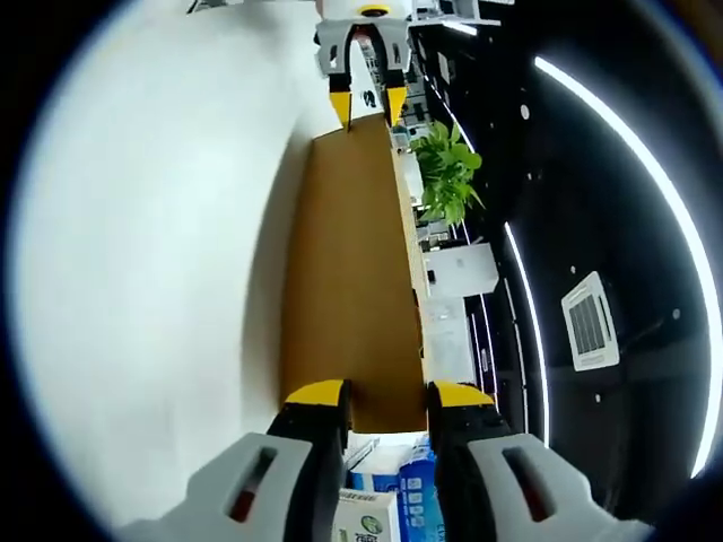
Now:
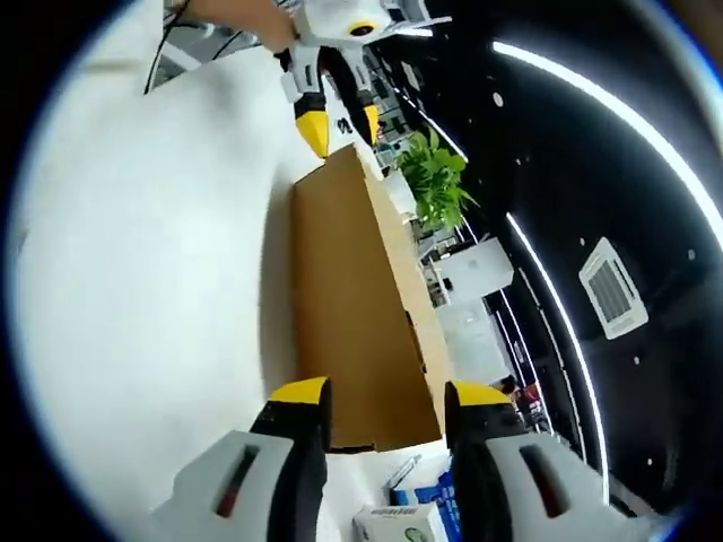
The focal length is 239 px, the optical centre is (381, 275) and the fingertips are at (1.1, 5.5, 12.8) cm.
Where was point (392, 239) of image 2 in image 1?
[407, 223]
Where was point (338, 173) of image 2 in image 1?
[361, 140]
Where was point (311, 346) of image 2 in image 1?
[299, 322]
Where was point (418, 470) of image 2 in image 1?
[376, 454]
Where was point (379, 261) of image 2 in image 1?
[396, 243]
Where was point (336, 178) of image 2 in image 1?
[358, 144]
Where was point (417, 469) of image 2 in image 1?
[375, 453]
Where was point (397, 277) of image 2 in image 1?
[410, 262]
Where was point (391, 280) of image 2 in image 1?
[405, 264]
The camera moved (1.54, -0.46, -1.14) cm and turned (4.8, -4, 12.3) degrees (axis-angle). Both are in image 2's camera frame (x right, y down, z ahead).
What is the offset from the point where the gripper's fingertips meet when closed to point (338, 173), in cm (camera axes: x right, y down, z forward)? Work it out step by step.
Match in image 1: (361, 140)
Lens distortion: too large to triangulate
Depth: about 23.7 cm
Right of the camera: about -4.6 cm
Down from the camera: about -11.0 cm
Offset = (right, down, depth) - fingertips = (-4.6, -11.0, 23.7) - (1.1, 5.5, 12.8) = (-5.7, -16.5, 10.9) cm
Between the fingers? no
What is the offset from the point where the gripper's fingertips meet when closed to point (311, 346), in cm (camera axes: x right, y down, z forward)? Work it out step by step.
Match in image 1: (299, 322)
Lens distortion: too large to triangulate
Depth: about 16.8 cm
Right of the camera: about -5.2 cm
Down from the camera: about 5.3 cm
Offset = (right, down, depth) - fingertips = (-5.2, 5.3, 16.8) - (1.1, 5.5, 12.8) = (-6.3, -0.2, 4.0) cm
Between the fingers? no
